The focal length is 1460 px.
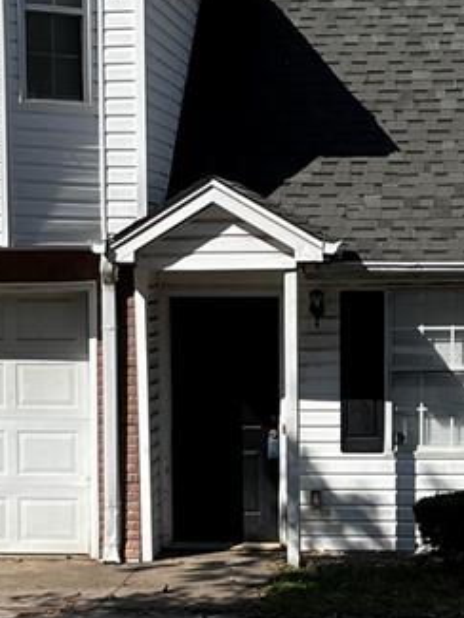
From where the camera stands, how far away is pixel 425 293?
14440 mm

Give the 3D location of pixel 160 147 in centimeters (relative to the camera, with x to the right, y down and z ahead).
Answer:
(-70, -158, 1460)

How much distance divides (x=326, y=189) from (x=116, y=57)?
248 centimetres

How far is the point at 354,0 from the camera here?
1677 centimetres

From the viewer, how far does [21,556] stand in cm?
1441

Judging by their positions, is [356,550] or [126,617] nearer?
[126,617]

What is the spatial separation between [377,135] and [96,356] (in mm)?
3769

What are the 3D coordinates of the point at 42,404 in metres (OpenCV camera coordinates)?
(-1.87, 0.94, 14.45)

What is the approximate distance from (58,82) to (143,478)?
3798 mm

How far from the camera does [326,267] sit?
14.2m

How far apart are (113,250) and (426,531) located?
384 cm

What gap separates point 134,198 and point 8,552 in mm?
3736

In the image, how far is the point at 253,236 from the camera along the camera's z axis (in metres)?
13.5

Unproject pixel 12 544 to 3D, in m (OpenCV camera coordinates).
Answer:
(-2.19, 2.35, 14.45)

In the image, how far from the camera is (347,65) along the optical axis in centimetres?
1607

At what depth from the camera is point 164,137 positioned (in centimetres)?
1481

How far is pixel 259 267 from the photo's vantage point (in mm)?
13537

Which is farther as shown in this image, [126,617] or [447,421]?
[447,421]

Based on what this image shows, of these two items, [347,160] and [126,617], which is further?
[347,160]

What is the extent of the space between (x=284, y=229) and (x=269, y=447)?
2.57m

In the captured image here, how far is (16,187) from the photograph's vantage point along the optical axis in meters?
13.5
